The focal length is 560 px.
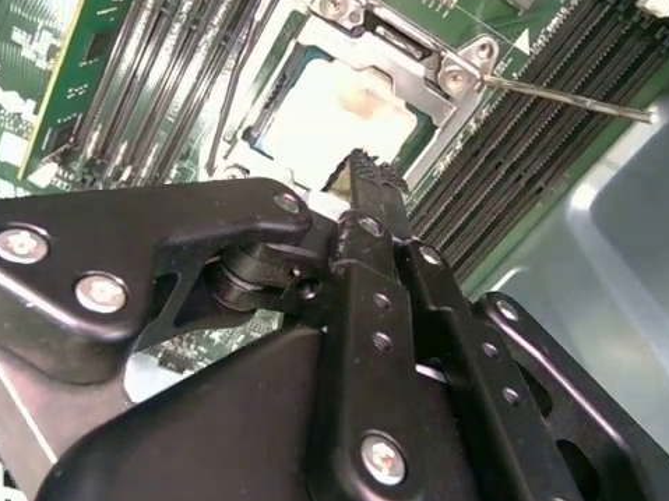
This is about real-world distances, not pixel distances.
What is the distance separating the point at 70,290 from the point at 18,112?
153mm

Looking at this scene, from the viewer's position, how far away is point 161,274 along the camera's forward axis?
3.37 inches

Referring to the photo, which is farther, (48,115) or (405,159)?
(405,159)

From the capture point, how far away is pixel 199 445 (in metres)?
0.06

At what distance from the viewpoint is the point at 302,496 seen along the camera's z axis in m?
0.06

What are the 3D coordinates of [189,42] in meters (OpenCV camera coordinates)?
(-0.046, -0.067, 0.173)

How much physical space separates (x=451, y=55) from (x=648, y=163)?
0.262 ft

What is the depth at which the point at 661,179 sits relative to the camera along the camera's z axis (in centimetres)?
18.4

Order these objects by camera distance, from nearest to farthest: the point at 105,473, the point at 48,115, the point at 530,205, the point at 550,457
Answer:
the point at 105,473 → the point at 550,457 → the point at 48,115 → the point at 530,205

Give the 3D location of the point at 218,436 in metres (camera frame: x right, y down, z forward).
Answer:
(-0.013, 0.021, 0.064)

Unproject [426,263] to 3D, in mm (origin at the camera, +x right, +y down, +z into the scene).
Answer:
(20, 3, 124)

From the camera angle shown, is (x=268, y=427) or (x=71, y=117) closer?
(x=268, y=427)

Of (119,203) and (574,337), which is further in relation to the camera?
(574,337)

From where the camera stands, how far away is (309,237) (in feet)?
0.38

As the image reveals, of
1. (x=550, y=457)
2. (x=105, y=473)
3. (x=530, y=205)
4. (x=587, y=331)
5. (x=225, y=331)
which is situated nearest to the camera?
(x=105, y=473)

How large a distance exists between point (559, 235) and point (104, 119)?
0.17 meters

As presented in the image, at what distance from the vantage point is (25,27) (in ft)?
0.56

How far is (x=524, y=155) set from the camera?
0.661 feet

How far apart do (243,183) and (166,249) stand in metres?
0.03

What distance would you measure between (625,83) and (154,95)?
16.0 cm

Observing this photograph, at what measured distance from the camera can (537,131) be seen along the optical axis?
0.644 ft

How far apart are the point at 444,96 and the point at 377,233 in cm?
7.7

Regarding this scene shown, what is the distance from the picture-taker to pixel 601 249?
0.19 meters
